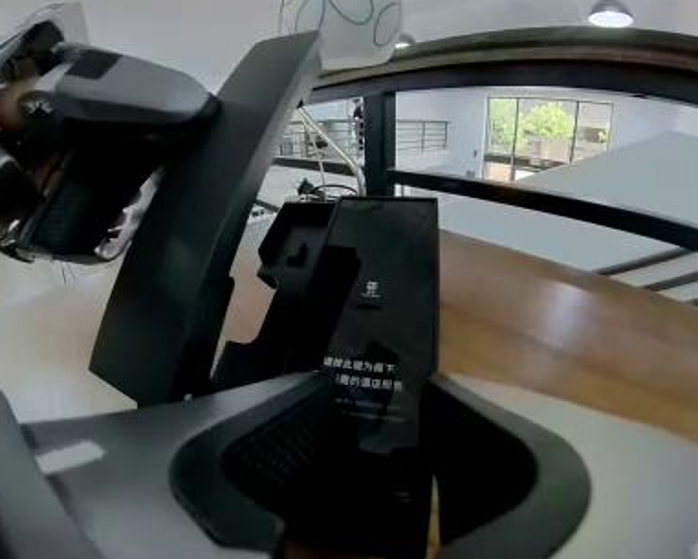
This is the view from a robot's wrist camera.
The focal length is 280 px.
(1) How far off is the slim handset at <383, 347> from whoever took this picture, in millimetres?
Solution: 112
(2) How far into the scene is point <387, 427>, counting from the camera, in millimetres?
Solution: 102
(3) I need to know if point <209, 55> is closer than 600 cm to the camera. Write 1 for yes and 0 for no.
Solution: 1
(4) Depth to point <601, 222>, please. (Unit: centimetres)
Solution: 26.9
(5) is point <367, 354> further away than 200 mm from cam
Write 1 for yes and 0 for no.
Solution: 0
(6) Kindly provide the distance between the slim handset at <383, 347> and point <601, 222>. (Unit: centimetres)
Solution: 36.2
